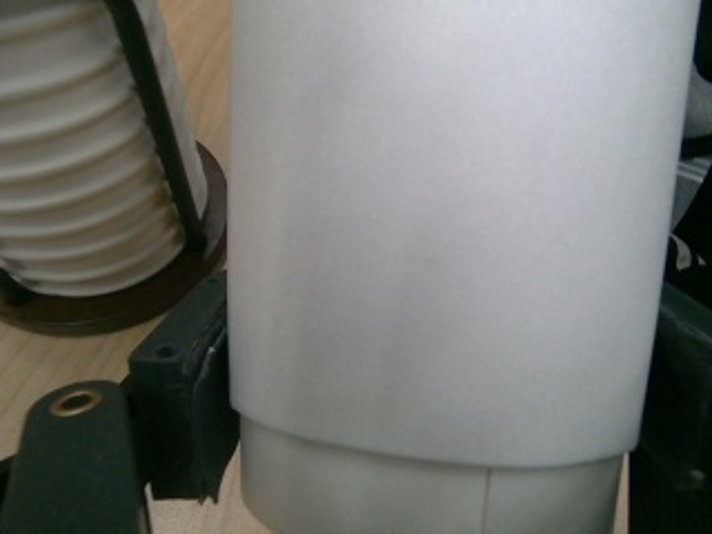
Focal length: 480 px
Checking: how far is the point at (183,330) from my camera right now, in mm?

77 mm

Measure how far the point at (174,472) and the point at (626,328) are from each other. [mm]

67 mm

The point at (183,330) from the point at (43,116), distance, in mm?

81 mm

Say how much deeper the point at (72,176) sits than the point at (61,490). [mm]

85 mm

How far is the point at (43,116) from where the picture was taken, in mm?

121 mm

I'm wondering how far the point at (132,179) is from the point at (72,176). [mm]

18 mm

